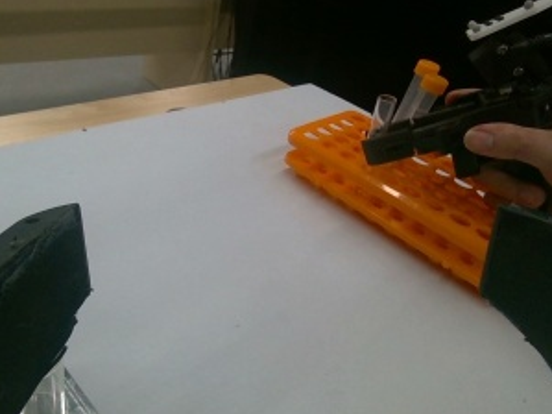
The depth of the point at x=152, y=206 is 0.342 meters.
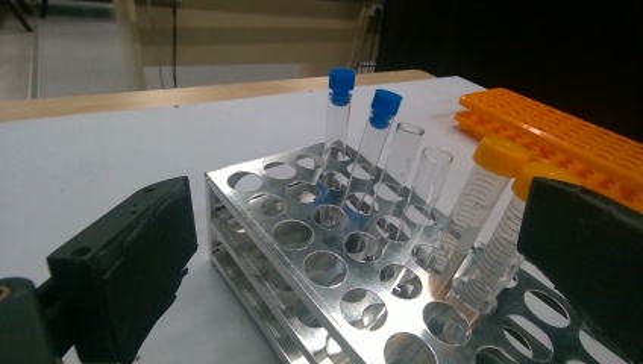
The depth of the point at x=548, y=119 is 0.433 meters.
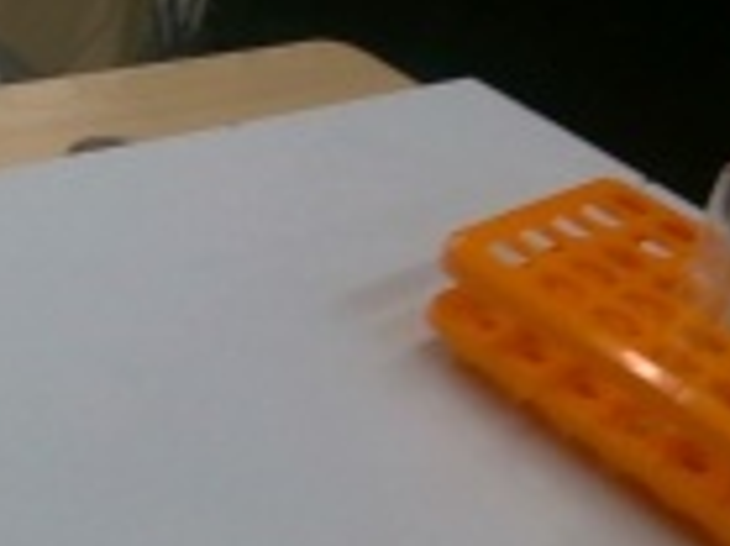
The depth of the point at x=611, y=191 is 0.489 meters.
